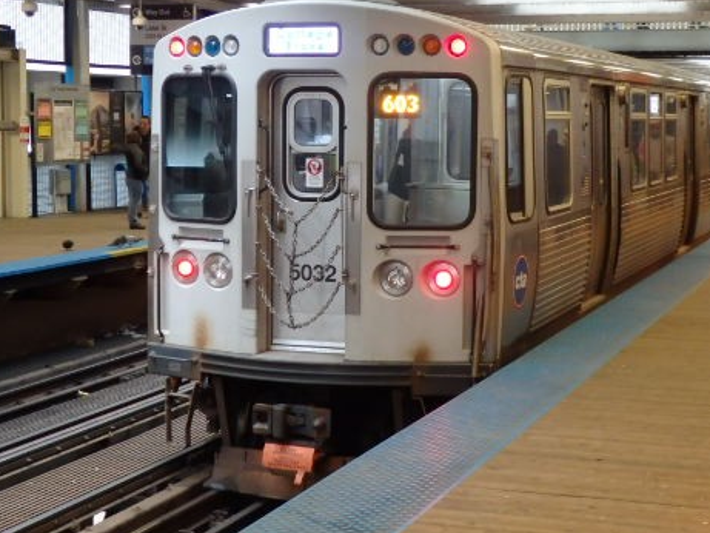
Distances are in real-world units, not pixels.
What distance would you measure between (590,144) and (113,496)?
4435mm

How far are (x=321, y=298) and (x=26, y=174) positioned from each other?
15.0m

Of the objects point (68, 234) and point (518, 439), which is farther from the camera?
point (68, 234)

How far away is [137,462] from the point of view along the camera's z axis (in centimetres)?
950

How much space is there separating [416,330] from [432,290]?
0.25 m

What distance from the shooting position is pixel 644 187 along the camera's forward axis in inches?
502

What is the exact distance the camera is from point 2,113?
21.4 metres

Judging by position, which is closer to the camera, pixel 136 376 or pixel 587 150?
pixel 587 150

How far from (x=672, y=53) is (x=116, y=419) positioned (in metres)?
22.9

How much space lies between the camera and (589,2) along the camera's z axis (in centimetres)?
2449

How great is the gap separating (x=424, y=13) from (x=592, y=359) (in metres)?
2.42

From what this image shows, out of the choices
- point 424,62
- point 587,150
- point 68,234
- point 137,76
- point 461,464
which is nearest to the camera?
point 461,464

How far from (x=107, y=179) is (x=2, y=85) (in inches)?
175

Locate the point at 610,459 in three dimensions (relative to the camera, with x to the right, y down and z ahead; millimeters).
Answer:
(1138, 861, 6147)

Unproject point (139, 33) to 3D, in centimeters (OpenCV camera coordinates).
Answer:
(-334, -362, 2126)

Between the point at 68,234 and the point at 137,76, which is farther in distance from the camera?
the point at 137,76

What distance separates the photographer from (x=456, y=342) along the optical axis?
7.93 meters

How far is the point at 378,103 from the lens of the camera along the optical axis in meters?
7.91

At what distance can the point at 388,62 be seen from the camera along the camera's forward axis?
25.9 ft

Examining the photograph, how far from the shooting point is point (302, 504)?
549 centimetres

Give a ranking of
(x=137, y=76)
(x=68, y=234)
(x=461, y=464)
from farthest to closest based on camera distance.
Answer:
1. (x=137, y=76)
2. (x=68, y=234)
3. (x=461, y=464)

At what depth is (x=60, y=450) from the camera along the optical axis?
33.2 feet

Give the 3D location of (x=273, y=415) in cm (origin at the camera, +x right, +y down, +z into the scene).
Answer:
(-47, 86, 800)
